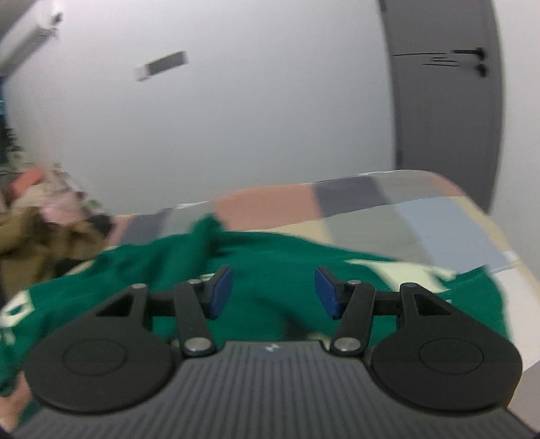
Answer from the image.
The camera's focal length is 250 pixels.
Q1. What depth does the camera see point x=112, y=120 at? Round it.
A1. ~4ft

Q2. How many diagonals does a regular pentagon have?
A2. Five diagonals

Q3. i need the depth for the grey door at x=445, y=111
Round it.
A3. ~3ft

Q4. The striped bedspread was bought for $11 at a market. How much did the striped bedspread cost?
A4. The striped bedspread cost $11.

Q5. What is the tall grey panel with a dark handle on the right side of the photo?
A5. It is a door.

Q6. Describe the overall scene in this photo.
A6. The photo shows an indoor room with pale walls and a wide surface covered in a striped spread with muted colours. A rumpled green cloth lies across it, and there is a door on the right. Dark gripper parts fill the lower foreground.

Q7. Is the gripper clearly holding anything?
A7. No, the gripper does not appear to be holding anything.

